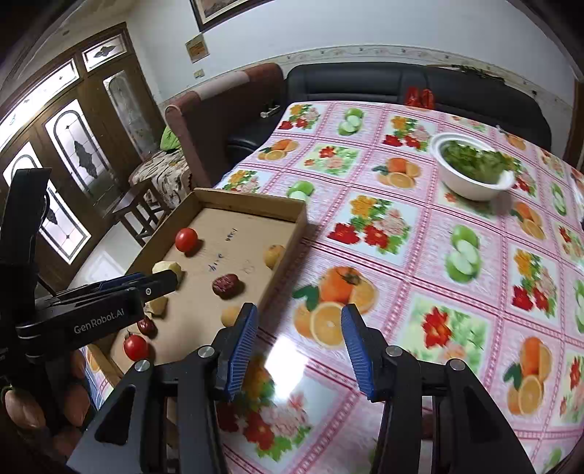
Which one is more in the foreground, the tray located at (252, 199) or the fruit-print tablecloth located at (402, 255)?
fruit-print tablecloth

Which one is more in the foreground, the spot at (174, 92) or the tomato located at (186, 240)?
tomato located at (186, 240)

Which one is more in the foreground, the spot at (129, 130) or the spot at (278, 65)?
spot at (278, 65)

